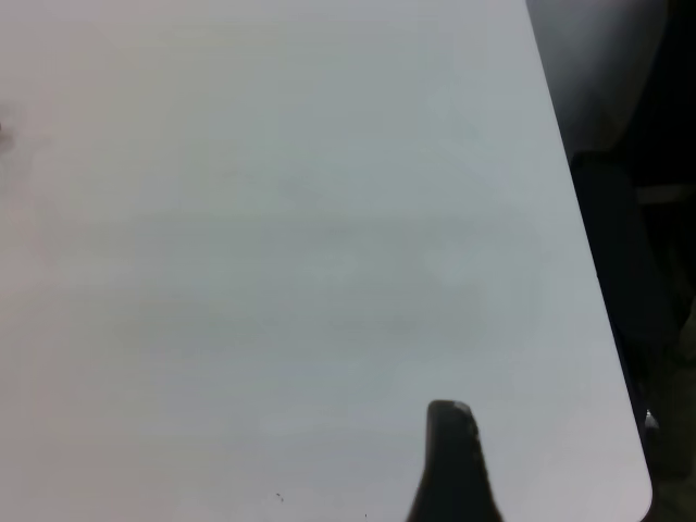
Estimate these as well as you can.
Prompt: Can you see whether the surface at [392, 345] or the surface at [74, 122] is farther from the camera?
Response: surface at [74, 122]

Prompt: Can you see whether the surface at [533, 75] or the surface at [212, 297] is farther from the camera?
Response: surface at [533, 75]

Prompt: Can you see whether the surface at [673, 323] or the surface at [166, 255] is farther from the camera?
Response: surface at [673, 323]

